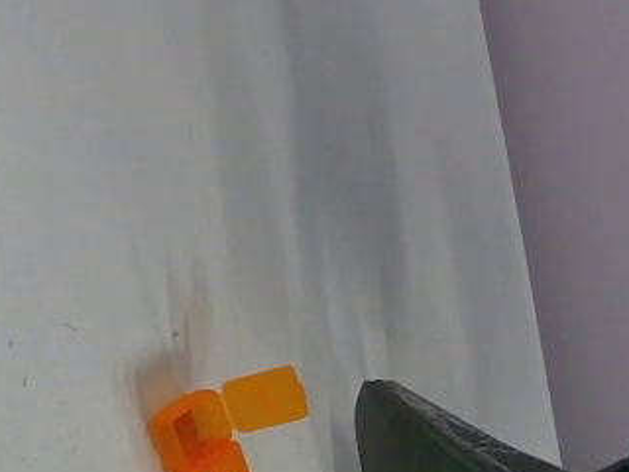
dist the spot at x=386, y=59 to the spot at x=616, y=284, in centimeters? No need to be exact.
34 centimeters
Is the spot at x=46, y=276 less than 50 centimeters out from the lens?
yep
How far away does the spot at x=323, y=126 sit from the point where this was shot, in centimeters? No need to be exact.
60 centimeters
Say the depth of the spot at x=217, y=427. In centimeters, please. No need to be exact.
42 centimeters
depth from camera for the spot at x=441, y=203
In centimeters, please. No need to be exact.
73 centimeters
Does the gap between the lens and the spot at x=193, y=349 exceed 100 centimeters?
nope
